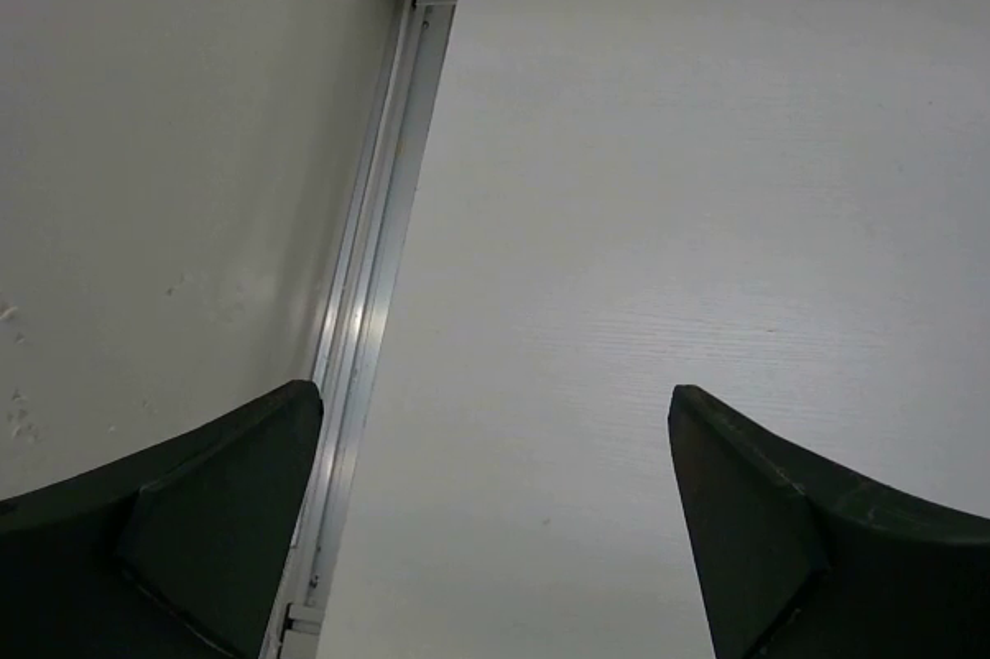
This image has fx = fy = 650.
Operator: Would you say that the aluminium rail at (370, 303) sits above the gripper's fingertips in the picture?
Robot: Yes.
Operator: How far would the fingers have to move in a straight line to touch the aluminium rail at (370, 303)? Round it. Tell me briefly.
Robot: Roughly 43 centimeters.
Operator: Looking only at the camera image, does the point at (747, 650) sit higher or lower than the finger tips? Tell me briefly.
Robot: In the camera image, the point at (747, 650) appears lower than the finger tips.
